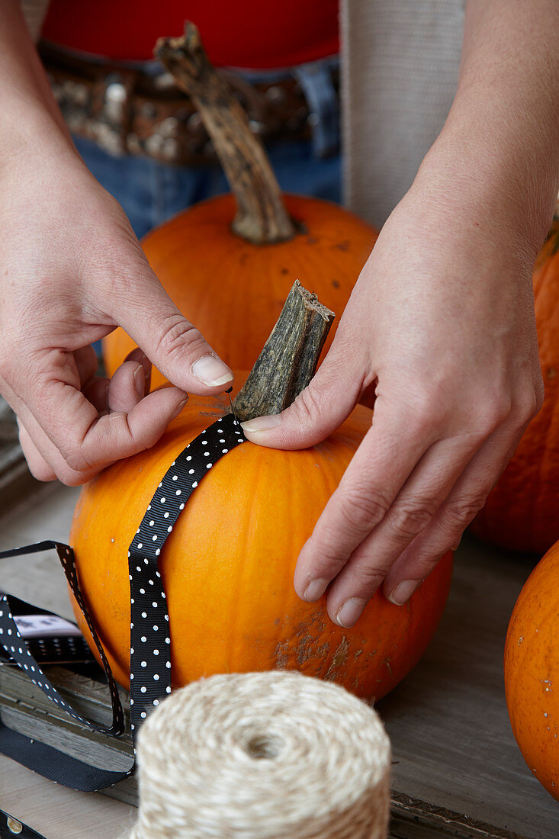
From the image, the width of the woody stem piece at (229, 139) is estimated at 2 centimetres.
The camera sees the studded leather belt at a depth of 75 centimetres.
Physically, the pumpkin behind at (249, 274) is about 17 centimetres in length.
From the image, the width of the orange pumpkin at (242, 564) is estimated at 16 centimetres.
Measured end to end, the woody stem piece at (229, 139) is approximately 13 centimetres.
The distance between the lens and the pumpkin behind at (249, 274) is 65 centimetres.
